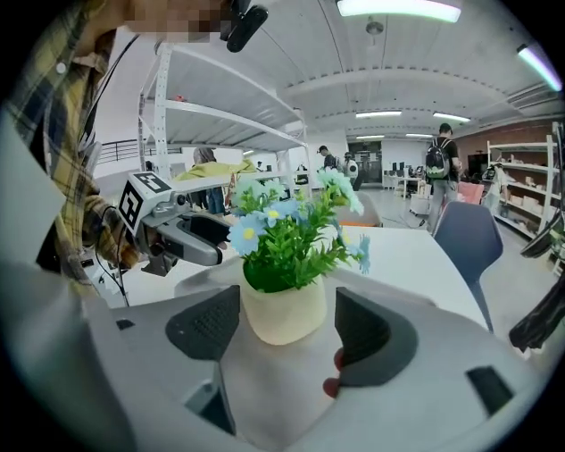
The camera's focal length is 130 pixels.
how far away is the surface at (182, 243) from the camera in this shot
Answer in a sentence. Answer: The range from the camera to the surface at (182, 243) is 134 millimeters.
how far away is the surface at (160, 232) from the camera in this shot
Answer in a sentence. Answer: The range from the camera to the surface at (160, 232) is 134 millimeters.
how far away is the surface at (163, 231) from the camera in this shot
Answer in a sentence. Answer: The range from the camera to the surface at (163, 231) is 134 millimeters.
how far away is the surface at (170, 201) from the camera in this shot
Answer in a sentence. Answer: The range from the camera to the surface at (170, 201) is 171 millimeters.
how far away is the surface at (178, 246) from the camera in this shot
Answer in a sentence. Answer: The range from the camera to the surface at (178, 246) is 135 millimeters.
